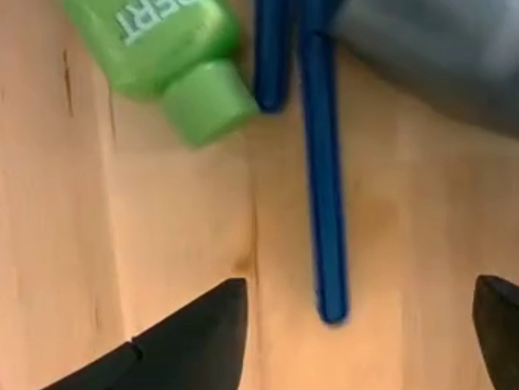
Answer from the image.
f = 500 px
(1) What lateral offset do the fingertips have to make up to be aligned with the green bottle seen at [154, 18], in mm? Format: JSON Use signs: + is right.
Solution: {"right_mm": -51}
(2) how far the dark grey bottle seen at [498, 28] from gripper fingers
Give it in mm. Format: JSON
Solution: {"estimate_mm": 63}
(3) How far away along the pointing direction is the green bottle seen at [154, 18] from the gripper fingertips, in mm? Format: JSON
Solution: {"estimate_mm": 29}
(4) In the wrist cam, what up/down offset separates the end effector's pointing axis from the green bottle seen at [154, 18], in mm? Format: JSON Positive means up.
Solution: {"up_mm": 60}
